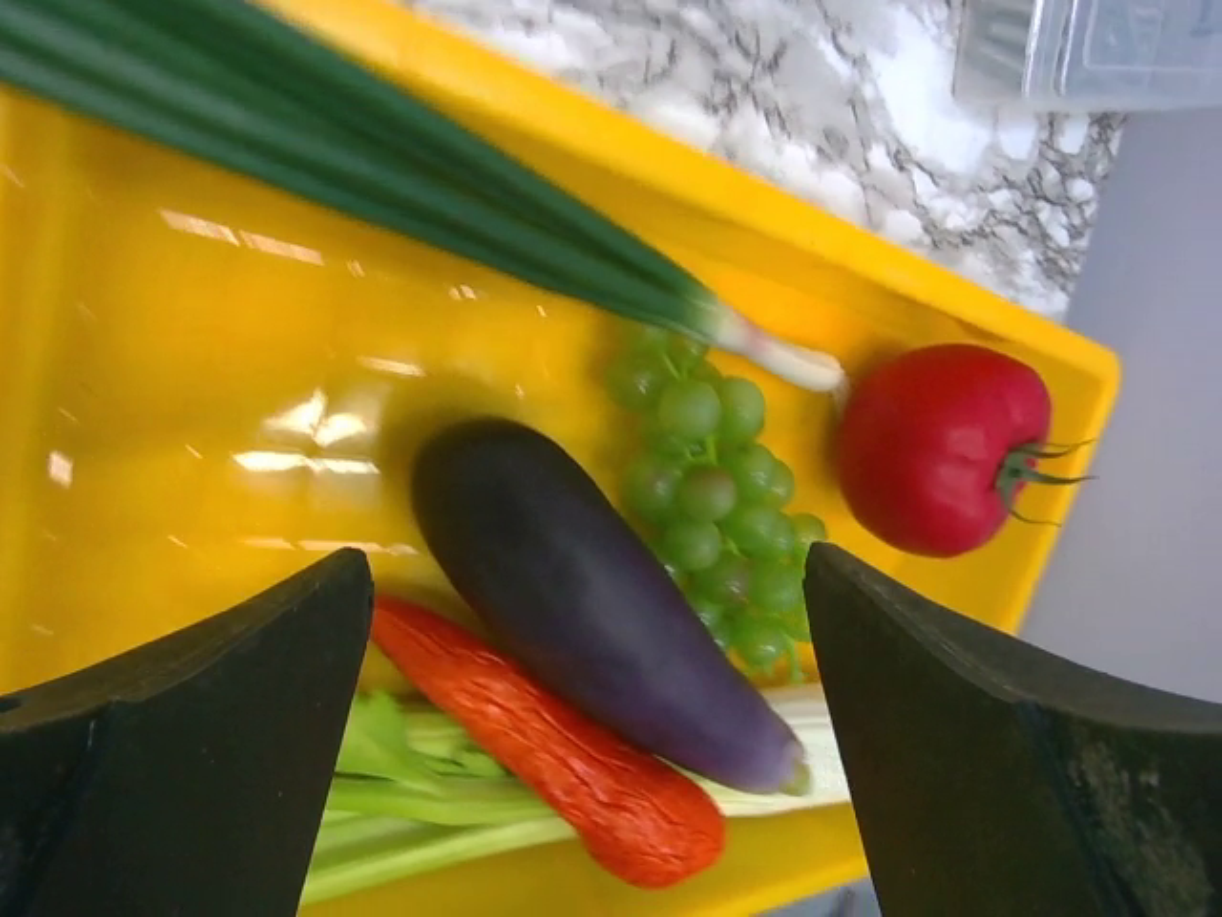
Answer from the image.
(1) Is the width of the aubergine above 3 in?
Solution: No
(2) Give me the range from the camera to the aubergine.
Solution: About 7.6 in.
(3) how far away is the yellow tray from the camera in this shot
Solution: Estimated at 7.2 in.
